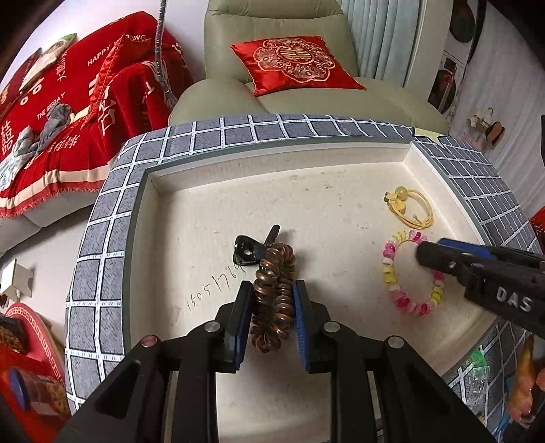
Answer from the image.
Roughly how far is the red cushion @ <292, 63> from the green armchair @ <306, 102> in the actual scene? 21.9 centimetres
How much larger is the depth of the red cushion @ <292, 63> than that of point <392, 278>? 42.4 centimetres
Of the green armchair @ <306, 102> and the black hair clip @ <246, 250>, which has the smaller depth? the black hair clip
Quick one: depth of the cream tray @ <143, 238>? 13.1 centimetres
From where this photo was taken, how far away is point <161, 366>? 5.3 centimetres
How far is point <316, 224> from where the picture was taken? 16.1 centimetres
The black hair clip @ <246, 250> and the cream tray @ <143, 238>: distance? 7.8 centimetres
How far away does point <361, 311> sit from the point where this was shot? 12.4 centimetres
